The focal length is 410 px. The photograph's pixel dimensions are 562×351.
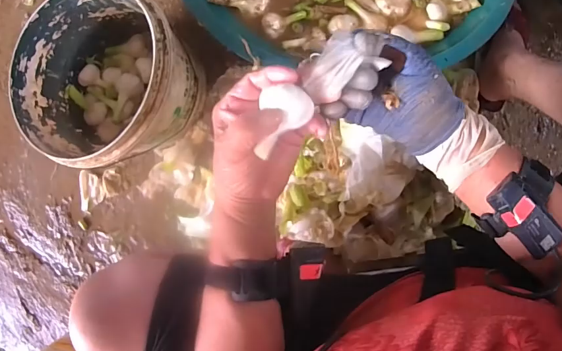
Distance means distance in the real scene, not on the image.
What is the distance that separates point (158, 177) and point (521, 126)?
657mm

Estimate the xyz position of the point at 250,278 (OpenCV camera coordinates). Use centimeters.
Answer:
(-2.6, 8.5, 32.8)

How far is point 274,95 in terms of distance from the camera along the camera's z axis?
0.961ft

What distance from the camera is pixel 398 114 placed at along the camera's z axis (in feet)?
1.026

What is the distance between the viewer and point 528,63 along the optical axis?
0.487 meters

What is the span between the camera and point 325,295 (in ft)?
3.079

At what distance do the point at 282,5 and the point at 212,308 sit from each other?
43.7 centimetres

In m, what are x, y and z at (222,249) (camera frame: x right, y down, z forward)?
(-0.049, 0.062, 0.333)

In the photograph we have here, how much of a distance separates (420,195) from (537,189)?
10.60 inches

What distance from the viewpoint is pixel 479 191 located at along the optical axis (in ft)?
1.043

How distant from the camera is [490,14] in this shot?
48.8cm

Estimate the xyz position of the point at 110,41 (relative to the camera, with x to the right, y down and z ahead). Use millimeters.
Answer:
(-304, -240, 648)

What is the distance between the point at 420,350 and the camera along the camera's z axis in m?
0.235

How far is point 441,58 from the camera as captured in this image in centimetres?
48.3

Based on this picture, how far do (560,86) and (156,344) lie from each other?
54.4 centimetres

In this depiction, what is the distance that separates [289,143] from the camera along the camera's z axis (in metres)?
0.334
